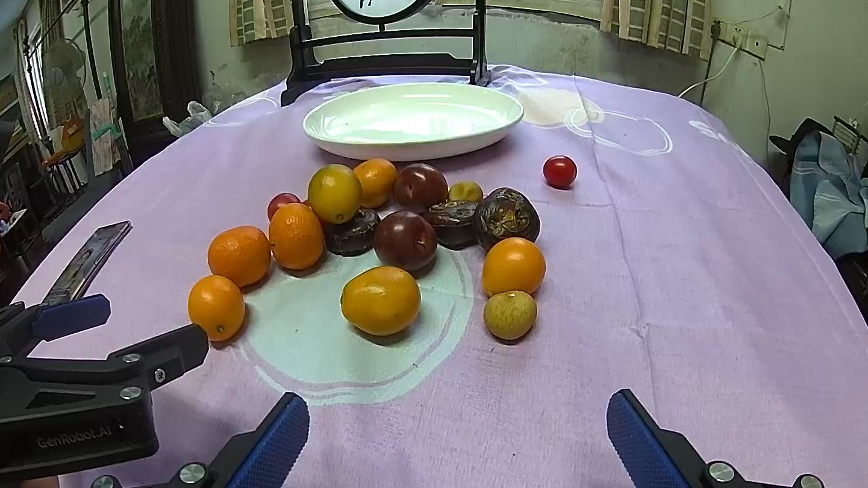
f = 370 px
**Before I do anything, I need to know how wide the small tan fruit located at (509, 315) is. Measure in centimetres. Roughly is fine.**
3 centimetres

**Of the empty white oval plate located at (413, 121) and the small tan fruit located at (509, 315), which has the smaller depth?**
The small tan fruit

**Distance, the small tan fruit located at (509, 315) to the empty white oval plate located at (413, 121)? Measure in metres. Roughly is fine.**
0.34 metres

